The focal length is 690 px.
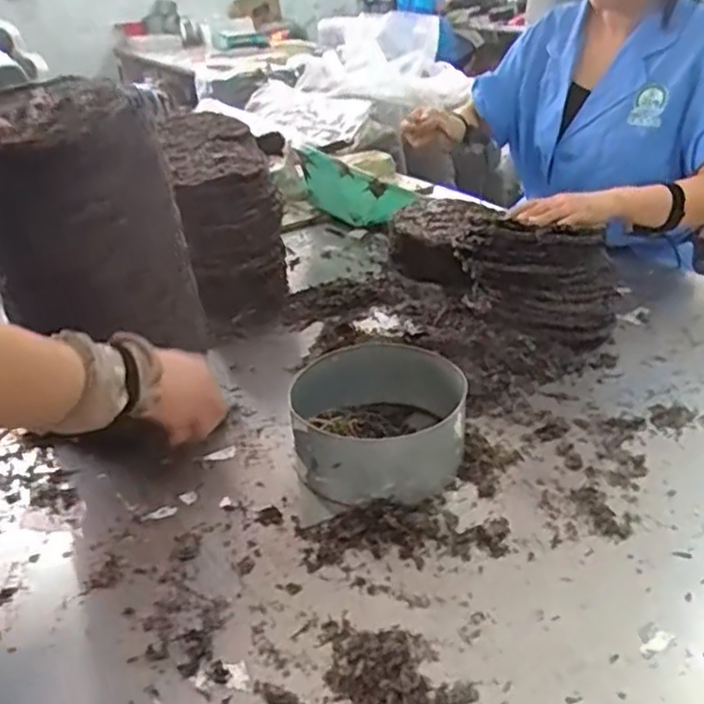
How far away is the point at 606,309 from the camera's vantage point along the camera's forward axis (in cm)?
97.4

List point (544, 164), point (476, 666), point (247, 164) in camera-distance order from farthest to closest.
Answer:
1. point (544, 164)
2. point (247, 164)
3. point (476, 666)

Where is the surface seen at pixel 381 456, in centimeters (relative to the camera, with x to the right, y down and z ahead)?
(3.0, 10.6, 69.2)

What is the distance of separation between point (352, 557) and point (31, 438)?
1.522 ft

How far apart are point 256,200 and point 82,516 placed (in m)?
0.57

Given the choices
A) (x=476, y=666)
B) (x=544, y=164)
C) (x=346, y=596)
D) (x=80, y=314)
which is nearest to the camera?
(x=476, y=666)

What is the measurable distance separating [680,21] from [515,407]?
79.1cm

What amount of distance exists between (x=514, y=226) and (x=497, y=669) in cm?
60.0

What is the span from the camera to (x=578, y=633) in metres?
0.58

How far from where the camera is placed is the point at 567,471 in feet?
2.48

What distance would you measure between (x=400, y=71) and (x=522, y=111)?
2.370 ft

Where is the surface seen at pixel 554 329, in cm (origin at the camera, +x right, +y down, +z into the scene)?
(28.6, -3.2, 97.0)

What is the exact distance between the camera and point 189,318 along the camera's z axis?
81.8cm

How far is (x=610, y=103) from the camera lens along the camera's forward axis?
1234 millimetres

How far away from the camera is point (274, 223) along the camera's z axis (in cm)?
113.4

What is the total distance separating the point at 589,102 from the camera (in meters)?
1.25

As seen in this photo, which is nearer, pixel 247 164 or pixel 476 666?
pixel 476 666

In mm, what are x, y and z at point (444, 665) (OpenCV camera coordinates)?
(75, 253, 554)

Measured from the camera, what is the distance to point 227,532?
0.70m

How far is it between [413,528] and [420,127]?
72.0 cm

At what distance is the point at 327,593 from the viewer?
0.63 meters

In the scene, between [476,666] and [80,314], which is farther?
[80,314]

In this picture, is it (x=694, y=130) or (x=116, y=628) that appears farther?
(x=694, y=130)
